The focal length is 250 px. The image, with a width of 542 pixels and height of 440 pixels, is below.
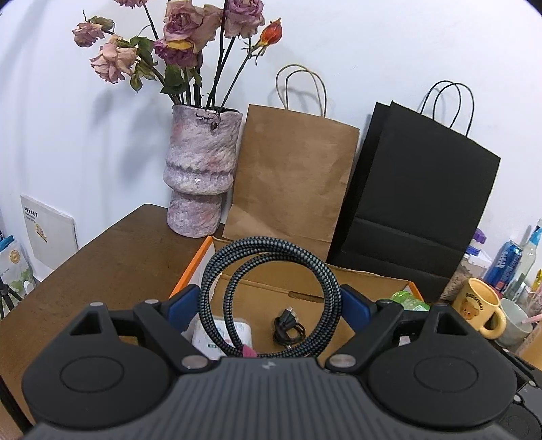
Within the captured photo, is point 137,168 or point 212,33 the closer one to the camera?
point 212,33

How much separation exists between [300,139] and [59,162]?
741 millimetres

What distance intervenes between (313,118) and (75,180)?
0.69 meters

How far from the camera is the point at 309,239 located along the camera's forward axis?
457 mm

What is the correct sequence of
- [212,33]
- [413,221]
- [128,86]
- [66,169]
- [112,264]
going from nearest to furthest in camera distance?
[212,33] → [112,264] → [413,221] → [128,86] → [66,169]

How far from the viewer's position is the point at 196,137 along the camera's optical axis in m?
0.37

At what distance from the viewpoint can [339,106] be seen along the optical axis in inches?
16.66

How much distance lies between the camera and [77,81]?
0.46 metres

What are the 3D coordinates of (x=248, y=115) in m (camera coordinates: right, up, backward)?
(-0.039, 0.199, -0.425)

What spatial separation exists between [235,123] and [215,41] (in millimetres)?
204

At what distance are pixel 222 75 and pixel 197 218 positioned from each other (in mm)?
285

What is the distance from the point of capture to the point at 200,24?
23.0 cm

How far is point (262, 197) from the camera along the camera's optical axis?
45.7 cm

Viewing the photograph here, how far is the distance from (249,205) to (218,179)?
0.08 meters

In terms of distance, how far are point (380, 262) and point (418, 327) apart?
1.183 feet

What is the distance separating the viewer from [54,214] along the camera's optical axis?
65.4cm

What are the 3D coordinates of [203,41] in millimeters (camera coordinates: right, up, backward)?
(-86, 239, -254)

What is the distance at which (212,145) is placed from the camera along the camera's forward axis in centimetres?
37.9

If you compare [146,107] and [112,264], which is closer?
[112,264]

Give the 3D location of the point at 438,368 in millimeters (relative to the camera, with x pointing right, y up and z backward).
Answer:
(44, -37, -48)

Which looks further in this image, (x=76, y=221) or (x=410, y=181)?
(x=76, y=221)

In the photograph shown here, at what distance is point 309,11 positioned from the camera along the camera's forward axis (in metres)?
0.35

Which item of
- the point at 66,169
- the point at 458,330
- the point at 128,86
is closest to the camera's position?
the point at 458,330
